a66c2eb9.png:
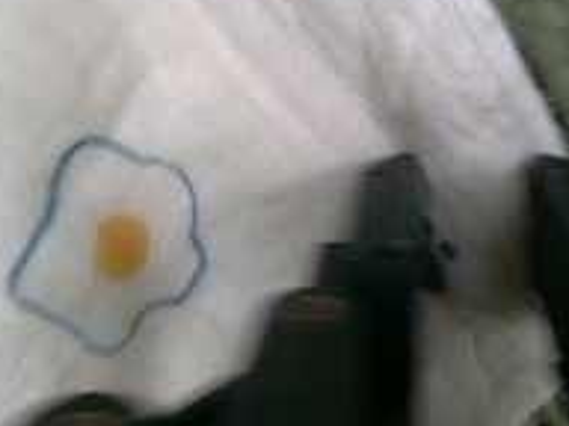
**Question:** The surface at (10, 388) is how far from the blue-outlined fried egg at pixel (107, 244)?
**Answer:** 3 centimeters

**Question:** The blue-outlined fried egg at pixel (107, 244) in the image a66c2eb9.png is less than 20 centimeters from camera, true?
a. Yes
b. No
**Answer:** a.

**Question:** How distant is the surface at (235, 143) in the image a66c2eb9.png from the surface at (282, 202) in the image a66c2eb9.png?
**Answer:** 1 centimeter

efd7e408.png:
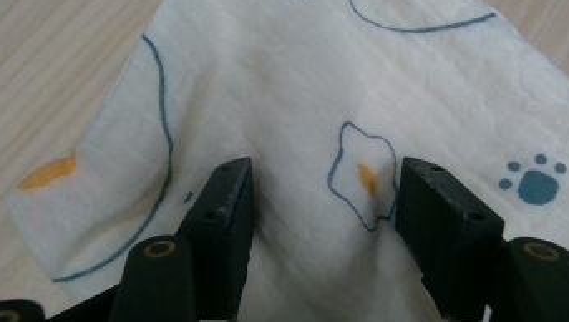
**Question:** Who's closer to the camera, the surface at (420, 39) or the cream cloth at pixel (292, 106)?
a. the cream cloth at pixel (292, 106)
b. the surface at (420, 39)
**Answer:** a.

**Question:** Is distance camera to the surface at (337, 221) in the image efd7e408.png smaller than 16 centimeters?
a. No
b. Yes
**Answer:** b.

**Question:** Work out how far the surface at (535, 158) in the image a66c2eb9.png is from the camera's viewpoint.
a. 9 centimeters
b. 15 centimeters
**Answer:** a.

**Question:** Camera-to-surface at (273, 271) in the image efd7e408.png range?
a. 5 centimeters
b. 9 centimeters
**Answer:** b.

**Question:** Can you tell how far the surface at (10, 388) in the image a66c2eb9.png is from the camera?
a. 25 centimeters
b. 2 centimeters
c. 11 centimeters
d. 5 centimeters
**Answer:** c.

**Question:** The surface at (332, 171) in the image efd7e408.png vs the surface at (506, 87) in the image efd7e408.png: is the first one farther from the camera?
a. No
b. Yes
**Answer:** a.

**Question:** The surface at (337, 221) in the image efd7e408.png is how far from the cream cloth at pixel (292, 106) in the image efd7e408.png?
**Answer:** 3 centimeters

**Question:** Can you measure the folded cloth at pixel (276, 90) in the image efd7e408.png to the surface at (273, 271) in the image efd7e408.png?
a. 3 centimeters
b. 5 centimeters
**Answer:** b.

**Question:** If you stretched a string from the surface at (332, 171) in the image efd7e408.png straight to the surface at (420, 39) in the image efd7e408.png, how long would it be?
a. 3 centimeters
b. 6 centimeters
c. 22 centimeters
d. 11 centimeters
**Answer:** b.

